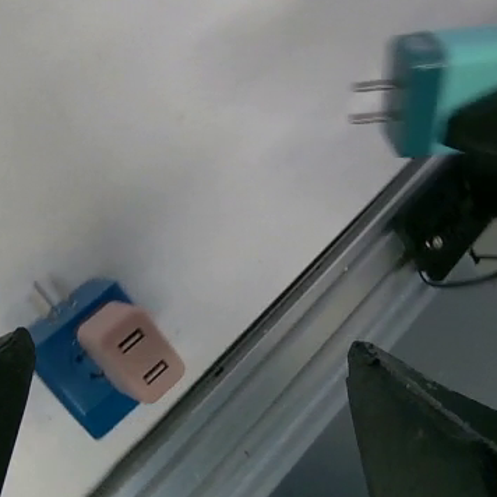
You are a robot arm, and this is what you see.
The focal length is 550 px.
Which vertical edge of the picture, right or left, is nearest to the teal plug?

Right

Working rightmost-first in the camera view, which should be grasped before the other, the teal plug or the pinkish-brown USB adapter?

The teal plug

